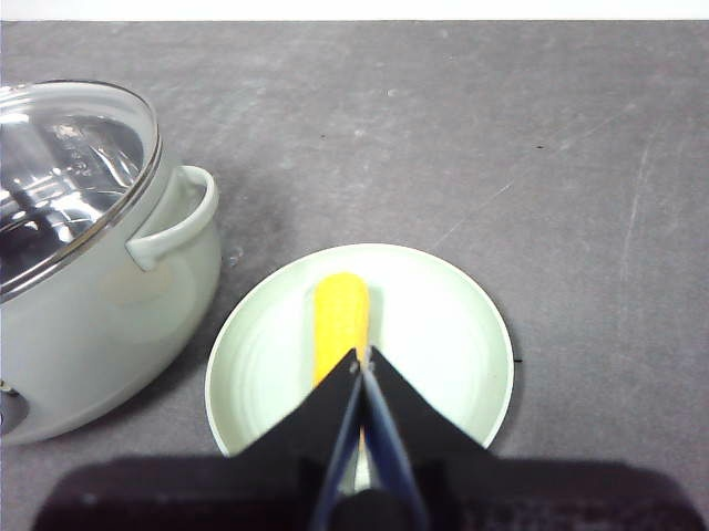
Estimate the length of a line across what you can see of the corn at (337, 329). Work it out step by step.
Actual size ≈ 3.7 cm
Edges: (314, 329), (368, 329)
Size in the image = 368 - 314 = 54 px
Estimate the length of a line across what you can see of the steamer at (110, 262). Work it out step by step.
Actual size ≈ 22.7 cm
Edges: (110, 84), (110, 410)
Size in the image = 410 - 84 = 326 px
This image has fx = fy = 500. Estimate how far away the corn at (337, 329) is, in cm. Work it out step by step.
Depth = focal length * actual size / size in the image = 500 * 3.7 / 54 = 34.3 cm
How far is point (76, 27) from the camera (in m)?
0.85
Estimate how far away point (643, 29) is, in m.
0.62
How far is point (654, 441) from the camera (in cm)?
29.6
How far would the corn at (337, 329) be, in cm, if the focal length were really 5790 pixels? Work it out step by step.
Depth = focal length * actual size / size in the image = 5790 * 3.7 / 54 = 396.7 cm
